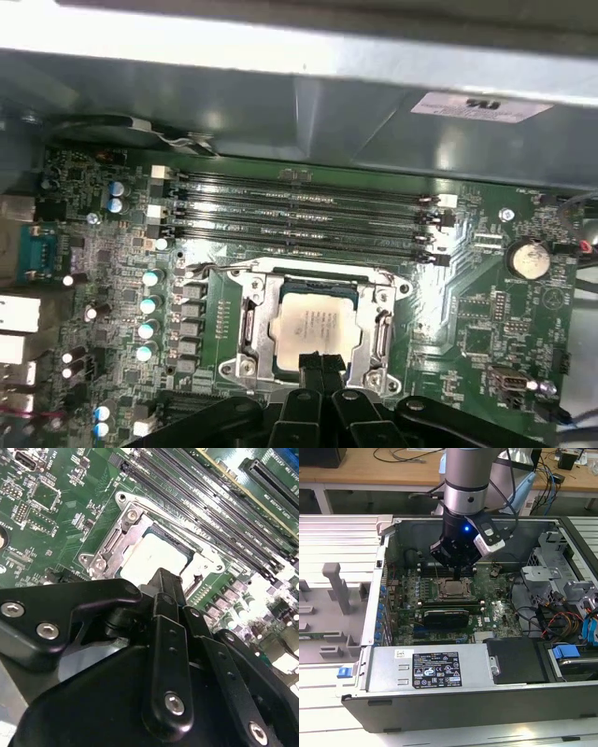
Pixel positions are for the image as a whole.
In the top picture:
In this image, is the coin battery near 529,259 narrower than 1 cm? True or false? -> false
Calculate the distance from the coin battery near 529,259 to the cpu near 314,321. No need to be exact. Answer in a sentence. -> The distance from the coin battery near 529,259 to the cpu near 314,321 is 12 cm.
What is the distance between the camera and the cpu near 314,321? No need to be exact. Answer in a sentence. -> In this image, the depth of the cpu near 314,321 is roughly 20 cm.
